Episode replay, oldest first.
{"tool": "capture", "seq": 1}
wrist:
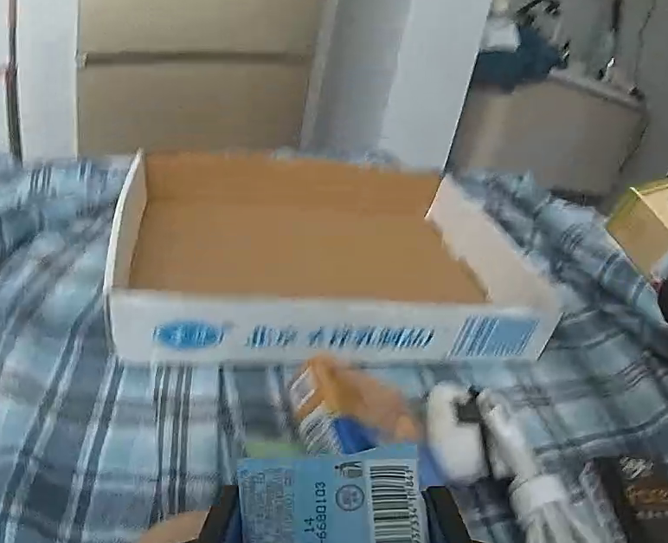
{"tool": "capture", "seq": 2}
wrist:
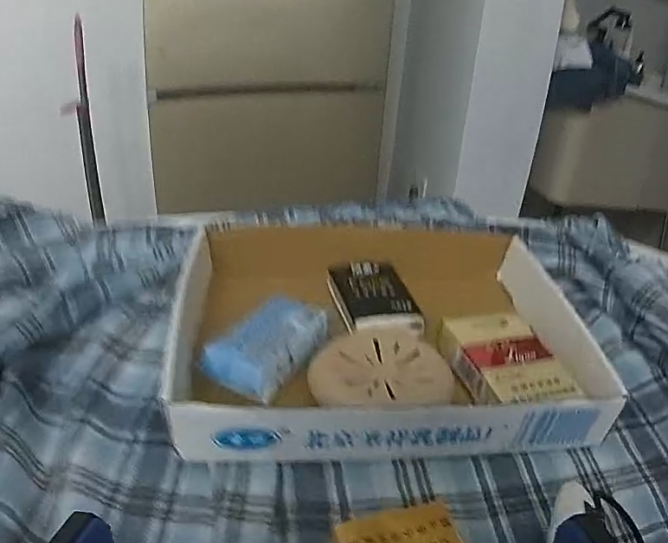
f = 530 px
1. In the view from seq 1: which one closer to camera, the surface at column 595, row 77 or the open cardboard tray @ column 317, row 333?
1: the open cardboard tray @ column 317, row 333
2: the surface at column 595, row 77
1: the open cardboard tray @ column 317, row 333
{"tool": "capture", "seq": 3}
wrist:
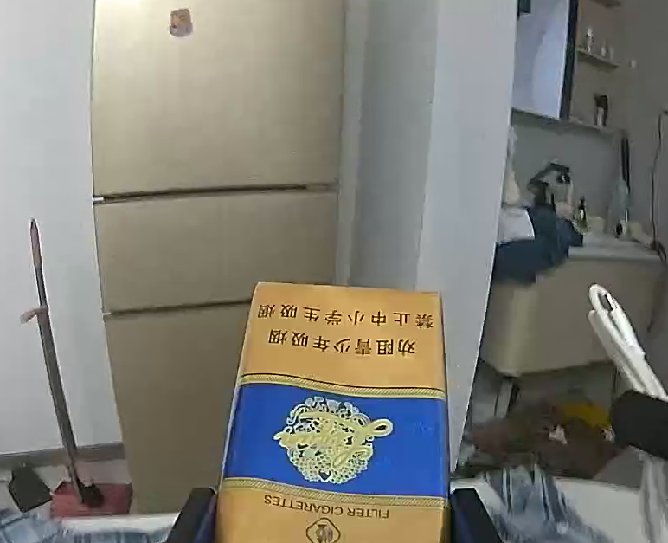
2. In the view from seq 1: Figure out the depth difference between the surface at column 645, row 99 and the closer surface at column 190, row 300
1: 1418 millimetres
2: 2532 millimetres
1: 1418 millimetres
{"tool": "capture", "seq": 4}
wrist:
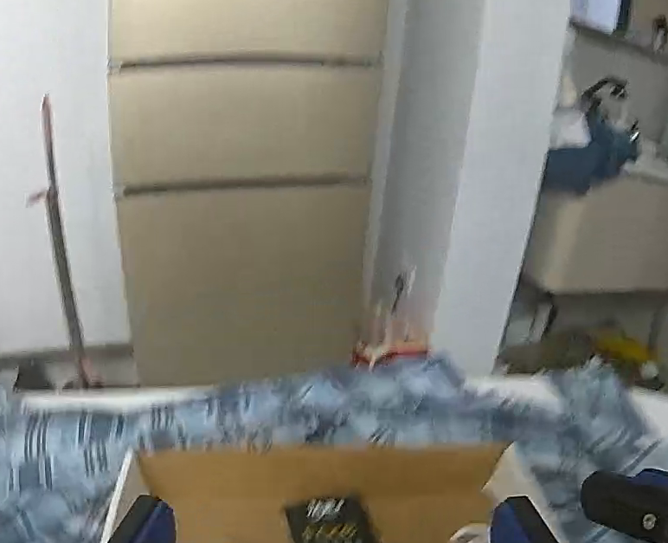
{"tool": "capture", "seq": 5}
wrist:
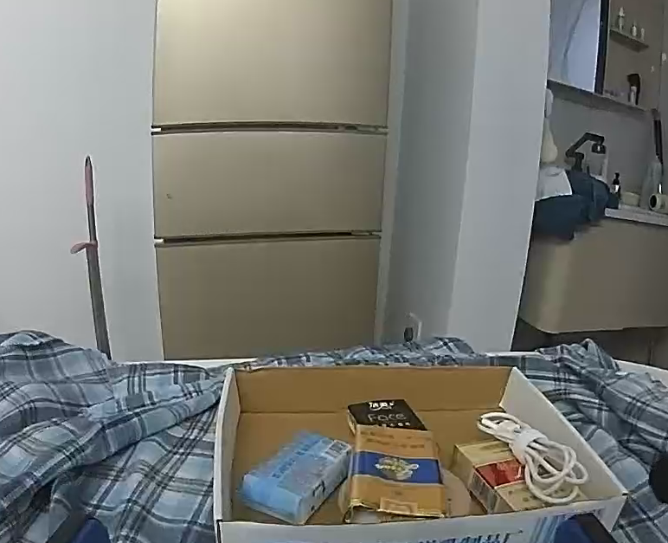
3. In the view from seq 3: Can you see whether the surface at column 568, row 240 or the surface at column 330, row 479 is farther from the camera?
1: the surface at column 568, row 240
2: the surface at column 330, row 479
1: the surface at column 568, row 240
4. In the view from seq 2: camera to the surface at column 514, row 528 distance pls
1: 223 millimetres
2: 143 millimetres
1: 223 millimetres
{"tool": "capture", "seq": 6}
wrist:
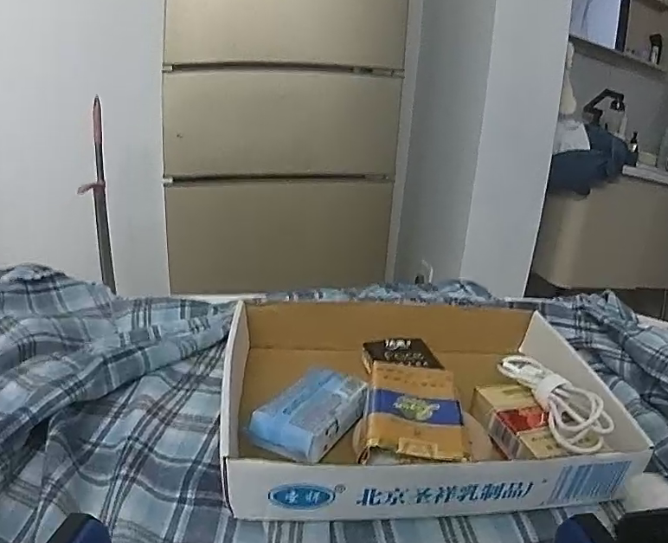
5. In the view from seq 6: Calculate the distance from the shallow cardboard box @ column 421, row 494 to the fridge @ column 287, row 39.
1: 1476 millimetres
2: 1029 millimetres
2: 1029 millimetres
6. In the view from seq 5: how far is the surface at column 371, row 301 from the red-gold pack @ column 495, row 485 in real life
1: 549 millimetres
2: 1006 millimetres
2: 1006 millimetres
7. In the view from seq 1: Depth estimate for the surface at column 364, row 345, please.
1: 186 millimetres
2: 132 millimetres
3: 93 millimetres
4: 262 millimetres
4: 262 millimetres
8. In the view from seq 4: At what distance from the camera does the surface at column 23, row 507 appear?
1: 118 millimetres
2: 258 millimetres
2: 258 millimetres
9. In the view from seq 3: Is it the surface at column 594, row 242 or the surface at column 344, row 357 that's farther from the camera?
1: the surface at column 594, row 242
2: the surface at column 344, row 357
1: the surface at column 594, row 242
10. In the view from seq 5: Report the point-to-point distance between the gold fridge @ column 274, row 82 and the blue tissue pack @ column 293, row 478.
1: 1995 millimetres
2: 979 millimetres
2: 979 millimetres
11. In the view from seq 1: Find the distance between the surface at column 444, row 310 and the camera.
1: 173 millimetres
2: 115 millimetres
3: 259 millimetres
3: 259 millimetres
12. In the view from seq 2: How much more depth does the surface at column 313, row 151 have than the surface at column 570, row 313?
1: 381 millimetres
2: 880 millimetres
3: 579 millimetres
2: 880 millimetres
